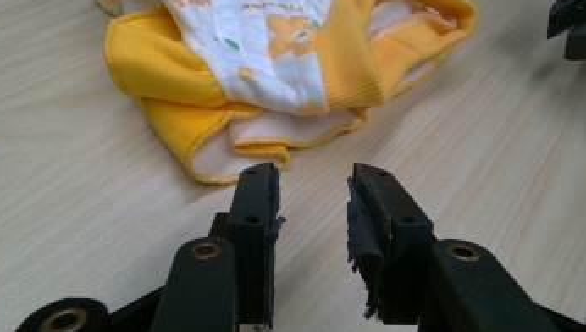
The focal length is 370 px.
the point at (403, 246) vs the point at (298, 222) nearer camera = point at (403, 246)
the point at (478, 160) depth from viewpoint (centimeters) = 19.1
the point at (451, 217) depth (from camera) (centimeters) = 16.5
